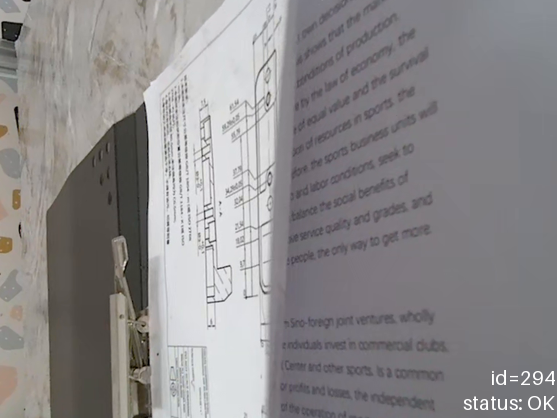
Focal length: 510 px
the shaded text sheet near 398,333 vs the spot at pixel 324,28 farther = The spot at pixel 324,28
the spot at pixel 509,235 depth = 105 millimetres
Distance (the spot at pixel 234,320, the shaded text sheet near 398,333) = 80 millimetres
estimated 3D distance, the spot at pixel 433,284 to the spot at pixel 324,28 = 80 millimetres
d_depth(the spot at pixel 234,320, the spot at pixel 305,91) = 27 millimetres
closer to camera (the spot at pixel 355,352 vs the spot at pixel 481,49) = The spot at pixel 481,49
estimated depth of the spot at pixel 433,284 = 119 millimetres
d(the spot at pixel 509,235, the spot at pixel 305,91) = 80 millimetres
